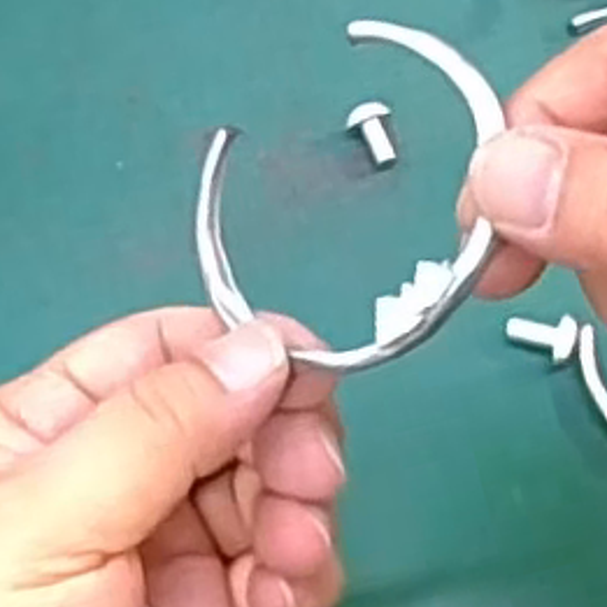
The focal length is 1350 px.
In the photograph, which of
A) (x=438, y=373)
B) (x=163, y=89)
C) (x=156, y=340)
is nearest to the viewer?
(x=156, y=340)

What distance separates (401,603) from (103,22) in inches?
7.54

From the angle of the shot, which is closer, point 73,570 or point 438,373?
point 73,570

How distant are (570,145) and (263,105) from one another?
0.189m

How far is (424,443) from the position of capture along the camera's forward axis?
1.142ft

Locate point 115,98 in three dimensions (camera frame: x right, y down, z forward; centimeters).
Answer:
(-5.5, -6.0, 39.3)

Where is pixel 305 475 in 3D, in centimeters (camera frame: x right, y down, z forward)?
(0.0, 3.1, 24.6)

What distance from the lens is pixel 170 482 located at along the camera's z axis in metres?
0.229

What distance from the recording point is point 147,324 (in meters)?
0.263

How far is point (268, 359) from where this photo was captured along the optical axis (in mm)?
237

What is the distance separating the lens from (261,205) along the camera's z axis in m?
0.383

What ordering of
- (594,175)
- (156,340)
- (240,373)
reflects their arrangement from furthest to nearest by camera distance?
(156,340), (240,373), (594,175)

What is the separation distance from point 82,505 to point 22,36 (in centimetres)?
21.9

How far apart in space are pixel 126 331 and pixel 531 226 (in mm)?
89

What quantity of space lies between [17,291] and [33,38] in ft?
0.269

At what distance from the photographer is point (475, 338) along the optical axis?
0.349 metres

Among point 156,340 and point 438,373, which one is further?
point 438,373

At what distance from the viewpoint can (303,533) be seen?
0.802 ft

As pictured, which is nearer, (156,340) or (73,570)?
(73,570)

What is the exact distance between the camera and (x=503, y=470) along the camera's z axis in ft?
1.131

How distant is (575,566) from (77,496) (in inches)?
6.05

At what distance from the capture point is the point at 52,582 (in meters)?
0.219

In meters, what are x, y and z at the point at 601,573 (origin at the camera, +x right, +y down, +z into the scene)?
(0.072, 0.065, 0.333)
